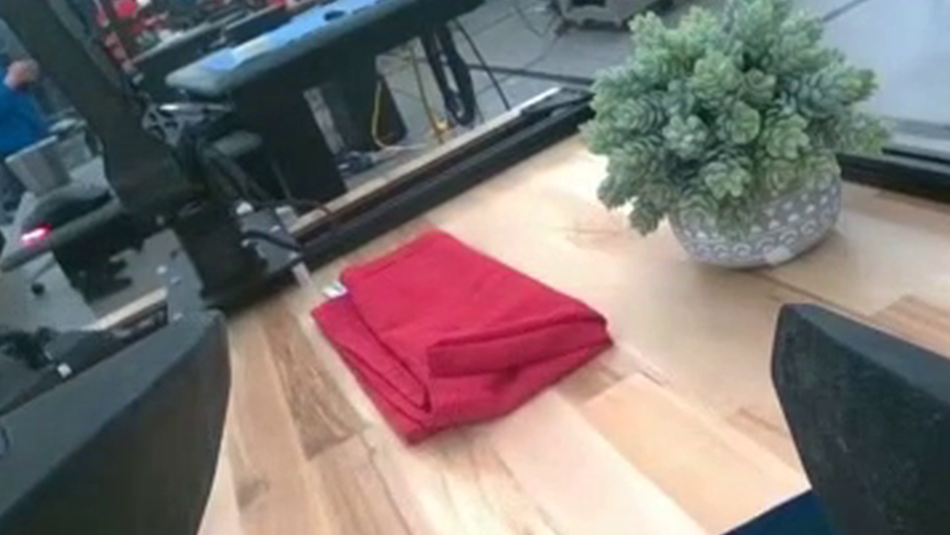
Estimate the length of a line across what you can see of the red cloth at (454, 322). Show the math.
Real size ≈ 12.1 cm
Opposite edges: (363, 384), (523, 277)
Size in pixels = √((523 − 363)² + (384 − 277)²) = 192 px
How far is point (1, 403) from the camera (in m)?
0.405
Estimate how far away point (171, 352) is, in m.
0.092
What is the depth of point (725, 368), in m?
0.410
